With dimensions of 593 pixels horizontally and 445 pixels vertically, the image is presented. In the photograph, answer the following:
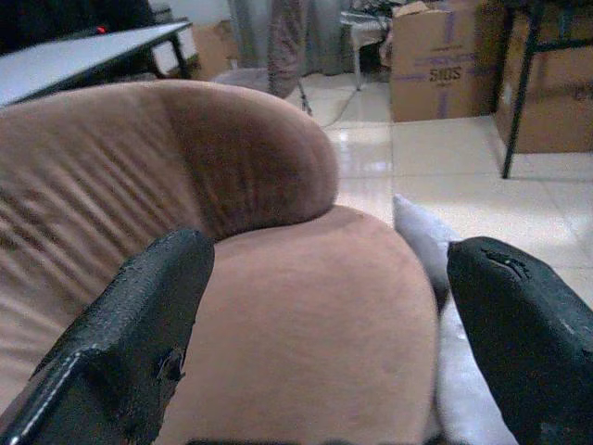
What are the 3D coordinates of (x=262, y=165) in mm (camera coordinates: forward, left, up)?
(785, 73, 119)

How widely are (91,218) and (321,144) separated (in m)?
0.461

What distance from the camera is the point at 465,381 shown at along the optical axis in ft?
1.688

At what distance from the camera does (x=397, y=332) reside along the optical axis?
22.07 inches

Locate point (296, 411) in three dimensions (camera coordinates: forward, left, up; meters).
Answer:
(0.475, 0.002, -0.235)

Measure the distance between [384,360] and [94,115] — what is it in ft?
2.123

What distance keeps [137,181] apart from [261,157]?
9.55 inches

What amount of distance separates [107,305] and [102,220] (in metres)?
0.674

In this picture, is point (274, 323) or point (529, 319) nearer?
point (529, 319)

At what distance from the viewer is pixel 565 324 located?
0.063m

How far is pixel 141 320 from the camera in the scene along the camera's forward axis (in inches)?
2.58

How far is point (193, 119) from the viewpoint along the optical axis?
76.1 centimetres

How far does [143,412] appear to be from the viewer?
68mm

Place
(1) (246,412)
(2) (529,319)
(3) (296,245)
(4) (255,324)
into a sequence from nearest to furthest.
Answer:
(2) (529,319) < (1) (246,412) < (4) (255,324) < (3) (296,245)

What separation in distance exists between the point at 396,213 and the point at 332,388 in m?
0.471

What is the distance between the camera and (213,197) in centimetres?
80.4

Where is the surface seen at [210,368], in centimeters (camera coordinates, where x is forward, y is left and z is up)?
(54.5, 12.5, -20.8)

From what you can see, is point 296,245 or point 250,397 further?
point 296,245

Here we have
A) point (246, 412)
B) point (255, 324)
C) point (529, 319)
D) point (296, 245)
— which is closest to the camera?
point (529, 319)

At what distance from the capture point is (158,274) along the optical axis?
0.074 metres

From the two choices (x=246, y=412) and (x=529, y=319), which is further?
(x=246, y=412)

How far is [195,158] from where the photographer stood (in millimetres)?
772

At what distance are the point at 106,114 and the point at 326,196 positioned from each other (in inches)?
18.27
